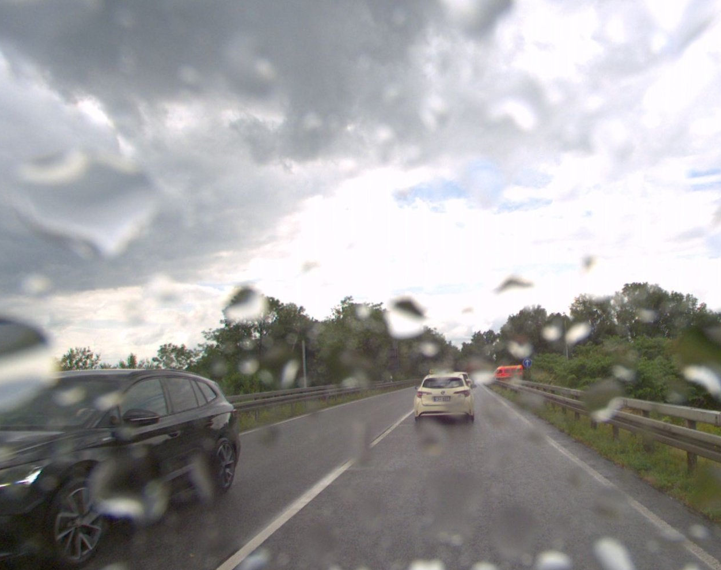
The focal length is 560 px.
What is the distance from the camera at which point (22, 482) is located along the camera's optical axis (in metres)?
5.14

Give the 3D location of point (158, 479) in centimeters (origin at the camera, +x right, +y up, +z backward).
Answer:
(-200, -193, -579)

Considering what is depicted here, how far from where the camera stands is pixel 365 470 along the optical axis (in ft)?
27.5

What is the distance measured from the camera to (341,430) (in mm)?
14493

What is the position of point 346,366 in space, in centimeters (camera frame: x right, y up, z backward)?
(-112, -713, -4942)

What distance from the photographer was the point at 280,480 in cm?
788

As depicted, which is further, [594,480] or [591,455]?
[591,455]

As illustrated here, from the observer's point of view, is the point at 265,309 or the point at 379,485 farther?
the point at 265,309

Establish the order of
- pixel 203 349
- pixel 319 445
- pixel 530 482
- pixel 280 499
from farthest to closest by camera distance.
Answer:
pixel 203 349
pixel 319 445
pixel 530 482
pixel 280 499

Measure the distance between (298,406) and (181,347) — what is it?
4395 cm

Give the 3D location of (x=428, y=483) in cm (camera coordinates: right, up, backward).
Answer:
(90, -259, -712)

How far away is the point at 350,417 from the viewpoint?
18.6m

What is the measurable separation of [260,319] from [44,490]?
6223 centimetres

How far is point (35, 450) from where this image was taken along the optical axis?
526cm

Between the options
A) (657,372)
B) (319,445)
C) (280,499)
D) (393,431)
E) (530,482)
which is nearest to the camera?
(280,499)

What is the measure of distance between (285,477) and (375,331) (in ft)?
168

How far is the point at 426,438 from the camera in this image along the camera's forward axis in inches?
481

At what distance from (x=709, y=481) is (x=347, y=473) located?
4.88 metres

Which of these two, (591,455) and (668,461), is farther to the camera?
(591,455)

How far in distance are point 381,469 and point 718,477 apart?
481 cm

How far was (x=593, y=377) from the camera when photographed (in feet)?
79.7

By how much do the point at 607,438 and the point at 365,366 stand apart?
4713 cm

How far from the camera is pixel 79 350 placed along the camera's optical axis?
2612 inches
